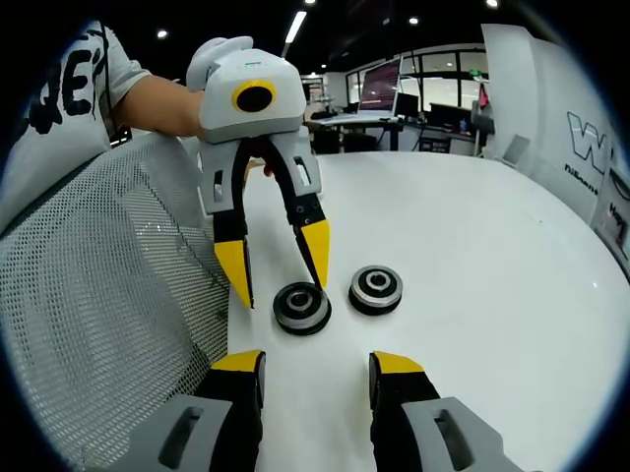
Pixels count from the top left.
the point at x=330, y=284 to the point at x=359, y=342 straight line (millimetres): 62
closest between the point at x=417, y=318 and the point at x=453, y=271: point at x=417, y=318
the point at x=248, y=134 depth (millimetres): 129
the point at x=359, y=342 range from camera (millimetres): 140
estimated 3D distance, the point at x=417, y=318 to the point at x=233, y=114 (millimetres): 199
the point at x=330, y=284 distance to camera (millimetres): 186
